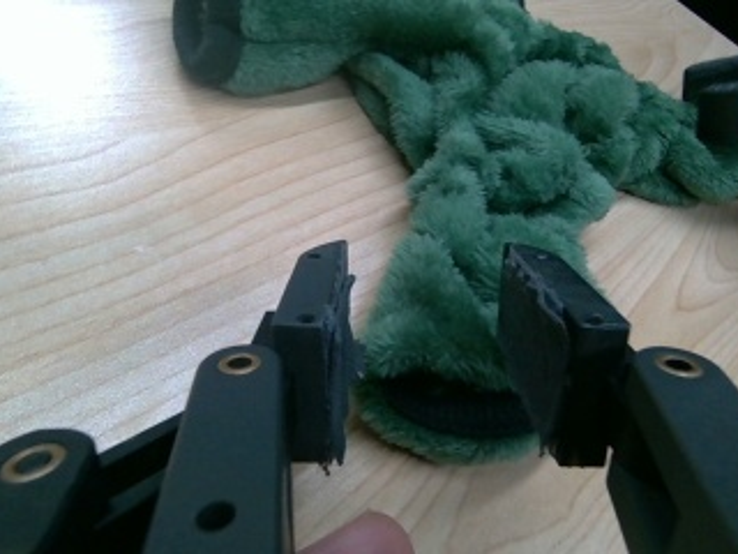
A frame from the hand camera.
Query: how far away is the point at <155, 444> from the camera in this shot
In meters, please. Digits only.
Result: 0.067
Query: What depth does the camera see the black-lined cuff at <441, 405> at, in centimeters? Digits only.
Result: 11.6
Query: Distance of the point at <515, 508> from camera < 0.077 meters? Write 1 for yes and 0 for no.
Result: 0
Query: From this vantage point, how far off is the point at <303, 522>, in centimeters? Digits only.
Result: 9.7
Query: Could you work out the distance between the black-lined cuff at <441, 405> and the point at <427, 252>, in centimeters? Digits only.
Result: 3.6
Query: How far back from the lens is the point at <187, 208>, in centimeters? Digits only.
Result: 13.0
